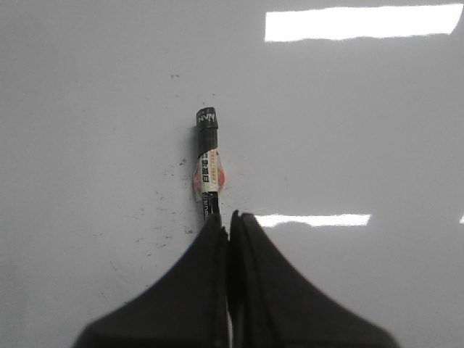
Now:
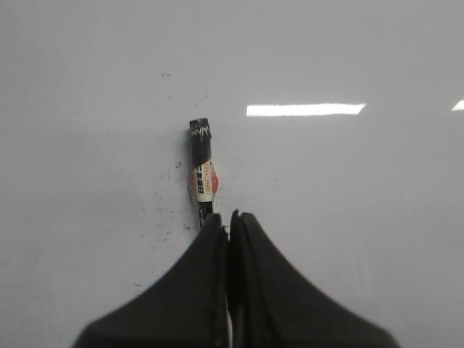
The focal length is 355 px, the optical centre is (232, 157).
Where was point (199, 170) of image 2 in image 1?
[205, 158]
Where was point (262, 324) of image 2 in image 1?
on the gripper
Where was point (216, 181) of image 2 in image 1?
[222, 175]
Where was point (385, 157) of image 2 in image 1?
[400, 155]
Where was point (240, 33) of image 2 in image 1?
[246, 40]
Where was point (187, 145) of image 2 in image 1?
[193, 141]
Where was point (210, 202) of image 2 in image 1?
[216, 193]
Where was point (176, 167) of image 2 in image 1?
[180, 164]
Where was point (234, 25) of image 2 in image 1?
[241, 33]
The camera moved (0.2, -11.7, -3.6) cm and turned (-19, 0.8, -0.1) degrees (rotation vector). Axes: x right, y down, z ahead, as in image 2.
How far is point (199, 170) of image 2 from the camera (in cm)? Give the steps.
Same point in image 1: (205, 158)
Lens distortion: small
Without the rotation = (205, 158) rotated by (19, -0.8, 0.1) degrees = (198, 36)
Shift in y = 36 - 170 = -134 px
Pixels from centre = 36 - 157 = -121 px
Depth = (focal length * move down - pixels from centre * move ahead) / shift = (355 * (-11.7) - (-121) * (-3.6)) / (-134) = (-4153.5 - 435.6) / (-134) = -4589.1 / (-134) = 34.2 cm
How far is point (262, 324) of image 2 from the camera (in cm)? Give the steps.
Same point in image 1: it moves with the camera, so can't triangulate
Depth ~ 6.6 cm
